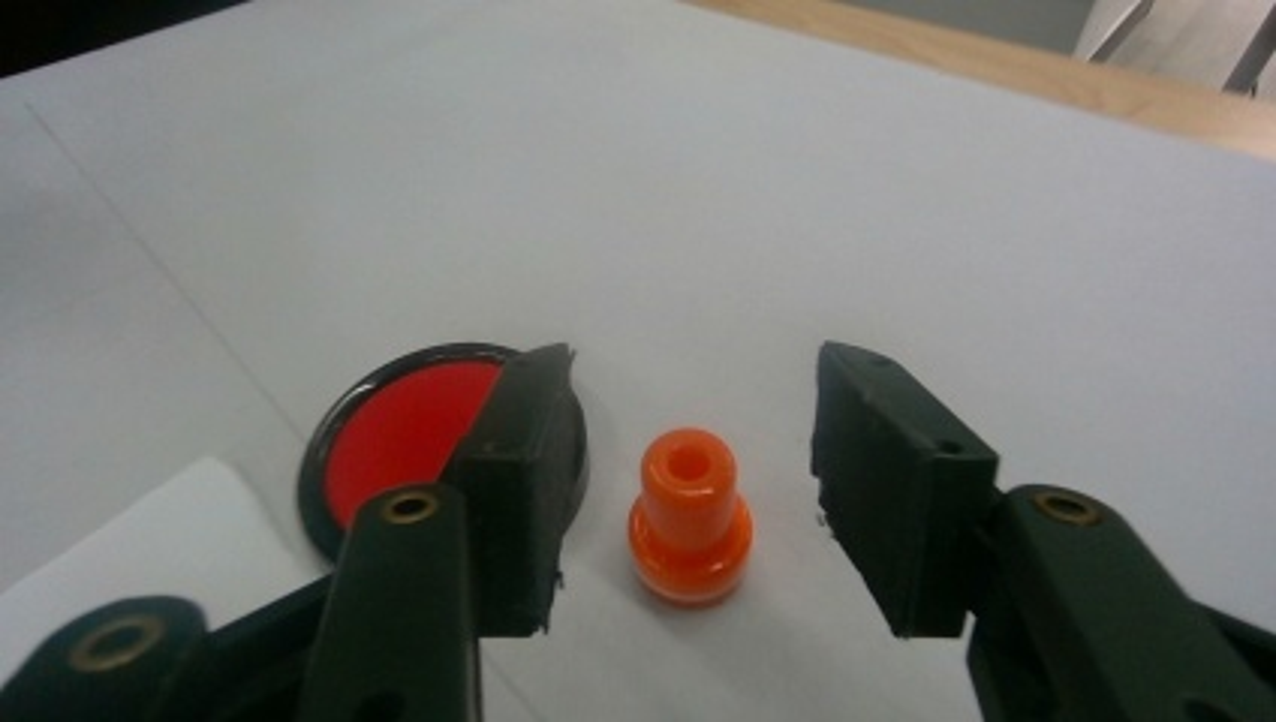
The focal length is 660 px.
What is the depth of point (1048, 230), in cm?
21.6
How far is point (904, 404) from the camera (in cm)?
8.2
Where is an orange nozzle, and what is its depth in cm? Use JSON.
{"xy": [687, 518], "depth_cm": 12.7}
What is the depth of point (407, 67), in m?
0.336
